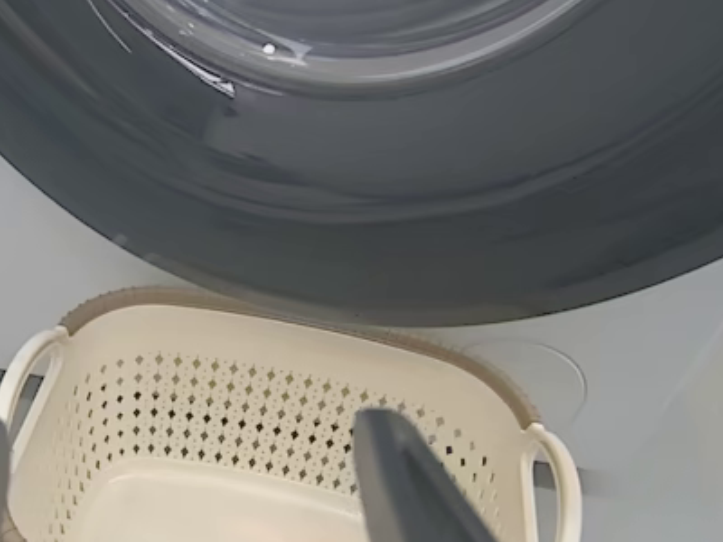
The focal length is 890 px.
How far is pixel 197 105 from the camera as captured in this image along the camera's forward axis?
0.428 m

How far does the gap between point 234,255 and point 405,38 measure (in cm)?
13.6

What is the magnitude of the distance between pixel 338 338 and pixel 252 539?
5.77 inches

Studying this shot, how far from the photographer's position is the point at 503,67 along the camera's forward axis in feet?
1.385

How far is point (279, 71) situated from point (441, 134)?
82mm

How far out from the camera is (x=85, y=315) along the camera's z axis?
0.482m

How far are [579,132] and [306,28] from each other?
138mm

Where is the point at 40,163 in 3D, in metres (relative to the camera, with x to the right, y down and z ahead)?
(-0.158, -0.054, 0.423)

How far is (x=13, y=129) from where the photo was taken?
42.1cm

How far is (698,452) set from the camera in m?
0.739

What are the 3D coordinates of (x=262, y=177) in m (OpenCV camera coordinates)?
(-0.049, -0.046, 0.443)

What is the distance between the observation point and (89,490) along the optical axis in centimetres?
53.1

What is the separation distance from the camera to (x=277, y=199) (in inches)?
17.61

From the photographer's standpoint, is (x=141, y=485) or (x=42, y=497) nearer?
(x=42, y=497)

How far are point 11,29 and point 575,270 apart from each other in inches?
10.88

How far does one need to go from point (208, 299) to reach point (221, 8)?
16.8 centimetres

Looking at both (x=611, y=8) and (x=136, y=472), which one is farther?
(x=136, y=472)

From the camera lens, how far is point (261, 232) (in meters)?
0.414

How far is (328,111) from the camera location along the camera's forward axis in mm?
430

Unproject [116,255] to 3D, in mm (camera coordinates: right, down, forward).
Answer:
(-146, -9, 519)
